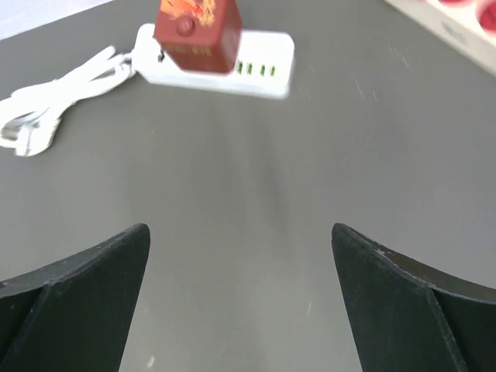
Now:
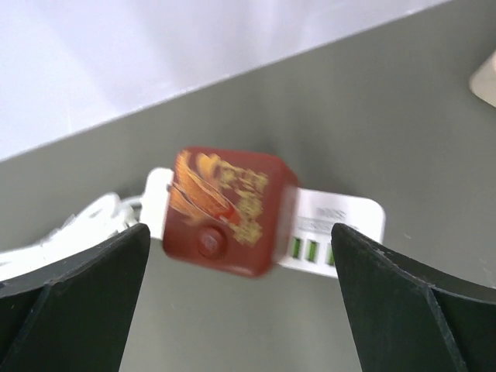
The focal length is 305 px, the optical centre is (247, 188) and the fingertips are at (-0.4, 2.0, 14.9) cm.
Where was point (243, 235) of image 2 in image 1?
[204, 21]
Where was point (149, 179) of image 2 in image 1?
[138, 34]
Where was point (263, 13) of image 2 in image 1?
out of view
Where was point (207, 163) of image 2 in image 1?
out of view
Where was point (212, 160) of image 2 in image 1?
out of view
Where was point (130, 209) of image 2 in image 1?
[123, 64]
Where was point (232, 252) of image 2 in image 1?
[197, 31]
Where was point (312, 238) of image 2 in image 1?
[250, 62]
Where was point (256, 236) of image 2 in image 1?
[212, 21]
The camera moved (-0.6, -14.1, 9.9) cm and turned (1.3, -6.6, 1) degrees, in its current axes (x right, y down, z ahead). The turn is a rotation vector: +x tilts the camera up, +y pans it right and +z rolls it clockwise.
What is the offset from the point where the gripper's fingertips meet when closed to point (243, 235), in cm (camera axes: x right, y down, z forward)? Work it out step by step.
In image 1: (204, 21)
Lens distortion: small
Without the rotation = (204, 21) rotated by (-1.3, 6.6, -1) degrees = (237, 32)
Shift in y = 32 - 235 = -203 px
Pixels from centre = 32 - 188 = -156 px
Depth = (focal length * move down - pixels from centre * move ahead) / shift = (305 * (-14.1) - (-156) * 9.9) / (-203) = (-4300.5 - (-1544.4)) / (-203) = -2756.1 / (-203) = 13.6 cm
Right of the camera = (x - centre x) * depth / focal length = (243 - 247) * 13.6 / 305 = -0.2 cm
Down from the camera = (y - centre y) * depth / focal length = (235 - 188) * 13.6 / 305 = 2.1 cm
From the fingertips = (right, down, depth) - fingertips = (-0.2, 2.1, 13.6) - (-0.4, 2.0, 14.9) = (0.2, 0.1, -1.3) cm
Would the fingertips close on that exact spot? yes
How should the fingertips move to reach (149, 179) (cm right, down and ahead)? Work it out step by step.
In image 1: (138, 34)
Lens distortion: small
Without the rotation = (138, 34) rotated by (-1.3, 6.6, -1) degrees = (175, 49)
Shift in y = 49 - 179 = -130 px
Pixels from centre = 49 - 188 = -139 px
Depth = (focal length * move down - pixels from centre * move ahead) / shift = (305 * (-14.1) - (-139) * 9.9) / (-130) = (-4300.5 - (-1376.1)) / (-130) = -2924.4 / (-130) = 22.5 cm
Right of the camera = (x - centre x) * depth / focal length = (149 - 247) * 22.5 / 305 = -7.2 cm
Down from the camera = (y - centre y) * depth / focal length = (179 - 188) * 22.5 / 305 = -0.7 cm
From the fingertips = (right, down, depth) - fingertips = (-7.2, -0.7, 22.5) - (-0.4, 2.0, 14.9) = (-6.8, -2.7, 7.6) cm
Would the fingertips close on that exact spot? no
